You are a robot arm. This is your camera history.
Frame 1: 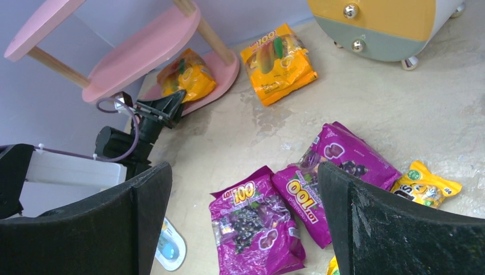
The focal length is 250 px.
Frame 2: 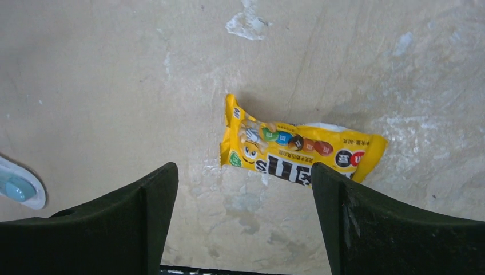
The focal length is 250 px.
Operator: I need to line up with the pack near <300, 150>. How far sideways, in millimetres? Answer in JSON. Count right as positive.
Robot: {"right_mm": 41}
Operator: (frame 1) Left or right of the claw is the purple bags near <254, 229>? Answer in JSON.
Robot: {"estimate": "right"}
